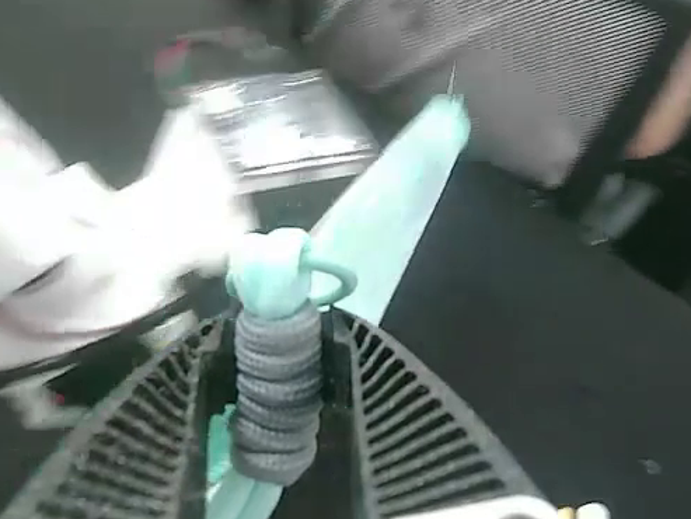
the depth at the spot at pixel (666, 293) (millimetres)?
Answer: 463 millimeters
how far between the spot at pixel (600, 312) and the spot at pixel (258, 411)
I need it in millimetres.
Answer: 362 millimeters
how much further is the spot at pixel (255, 293) than the spot at pixel (48, 494) from the cam
I need it in millimetres.
Answer: 30 millimeters
I'd like the distance from the camera to the spot at pixel (285, 358). I need it in millimetres.
Answer: 110 millimeters
Which object lies further away from the lens, the spot at pixel (258, 411) or the spot at pixel (600, 312)?
Answer: The spot at pixel (600, 312)
